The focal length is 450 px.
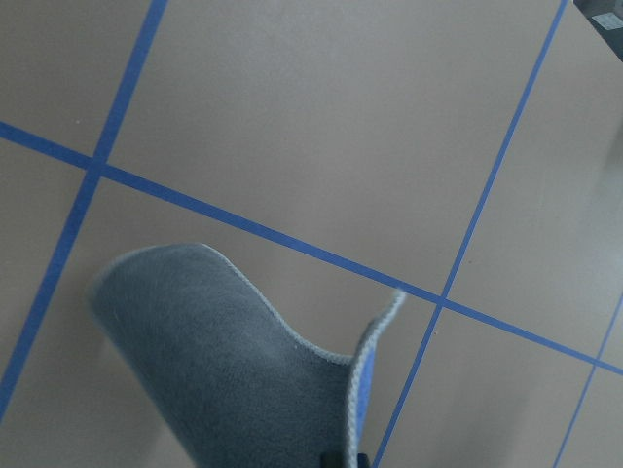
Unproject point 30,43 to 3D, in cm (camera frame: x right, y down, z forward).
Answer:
(-18.7, -12.8, 29.9)

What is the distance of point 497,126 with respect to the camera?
0.530 meters

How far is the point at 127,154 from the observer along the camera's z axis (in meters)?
0.340

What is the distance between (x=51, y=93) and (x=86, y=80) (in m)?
0.025

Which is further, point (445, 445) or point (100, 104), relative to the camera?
point (445, 445)

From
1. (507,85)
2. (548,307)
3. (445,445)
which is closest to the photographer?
(507,85)

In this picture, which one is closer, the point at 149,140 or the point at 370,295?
the point at 149,140

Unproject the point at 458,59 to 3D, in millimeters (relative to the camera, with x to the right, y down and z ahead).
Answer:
(155, -188, 481)

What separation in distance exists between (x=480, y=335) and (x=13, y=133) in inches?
21.31

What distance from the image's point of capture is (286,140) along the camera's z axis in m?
0.402

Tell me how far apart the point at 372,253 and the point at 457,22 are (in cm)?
25.7

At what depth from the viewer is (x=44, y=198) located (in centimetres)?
31.9

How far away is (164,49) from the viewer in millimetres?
339

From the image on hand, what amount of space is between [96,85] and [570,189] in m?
0.594

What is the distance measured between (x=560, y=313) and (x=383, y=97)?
0.446 m

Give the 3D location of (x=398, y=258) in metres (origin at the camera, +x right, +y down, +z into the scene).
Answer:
(0.094, 0.024, 0.492)

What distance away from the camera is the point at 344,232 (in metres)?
0.450

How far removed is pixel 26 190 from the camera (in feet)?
1.026

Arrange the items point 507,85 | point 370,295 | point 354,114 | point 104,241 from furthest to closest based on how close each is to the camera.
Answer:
point 507,85 > point 370,295 > point 354,114 > point 104,241

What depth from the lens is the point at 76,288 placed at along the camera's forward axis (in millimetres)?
340

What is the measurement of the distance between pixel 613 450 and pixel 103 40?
1.037 m

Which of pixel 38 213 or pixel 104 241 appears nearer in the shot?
pixel 38 213

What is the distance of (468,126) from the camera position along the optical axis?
0.507 metres
